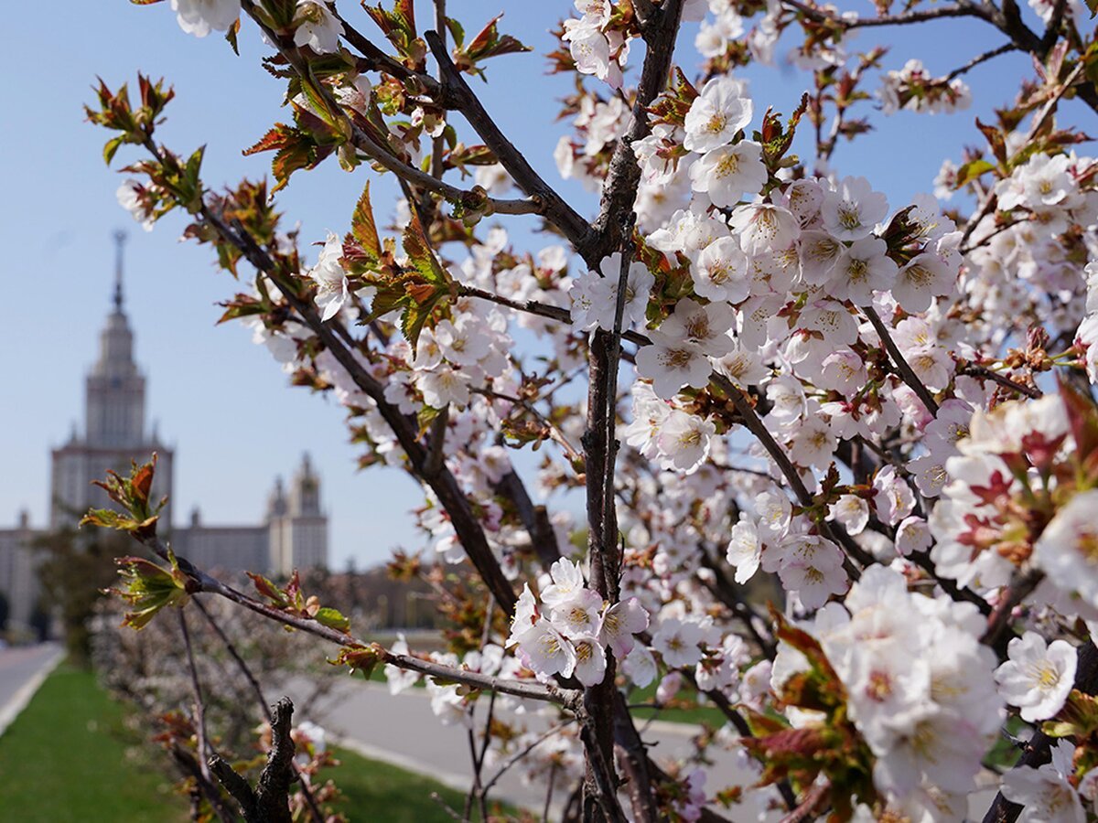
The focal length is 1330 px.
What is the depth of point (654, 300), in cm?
83.5
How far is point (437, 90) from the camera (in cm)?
87.7
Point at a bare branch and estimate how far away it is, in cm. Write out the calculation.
Position in the image: (507, 148)
Opposite edges: (424, 34), (582, 245)
Size in the image = sqrt((582 - 424)^2 + (245 - 34)^2) = 264 px
Physical size: about 17.3 cm
Depth = focal length * physical size / size in the image = 1330 * 17.3 / 264 = 87.2 cm
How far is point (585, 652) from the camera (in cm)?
86.4
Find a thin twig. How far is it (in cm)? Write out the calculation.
Position in the image: (900, 361)
Opposite edges: (864, 306), (935, 416)
Size in the image = sqrt((935 - 864)^2 + (416 - 306)^2) = 131 px
Physical size: about 9.0 cm
Depth = focal length * physical size / size in the image = 1330 * 9.0 / 131 = 91.4 cm
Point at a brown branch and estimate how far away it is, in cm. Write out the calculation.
Position in the image: (351, 641)
Opposite edges: (134, 536), (575, 707)
Size in the image = sqrt((575 - 134)^2 + (707 - 536)^2) = 473 px
Physical size: about 32.1 cm
Depth = focal length * physical size / size in the image = 1330 * 32.1 / 473 = 90.3 cm
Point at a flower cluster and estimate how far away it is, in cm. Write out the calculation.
Position in the image: (572, 626)
Opposite edges: (511, 624), (643, 630)
Size in the image = sqrt((643 - 511)^2 + (630 - 624)^2) = 132 px
Physical size: about 8.7 cm
Depth = focal length * physical size / size in the image = 1330 * 8.7 / 132 = 87.7 cm
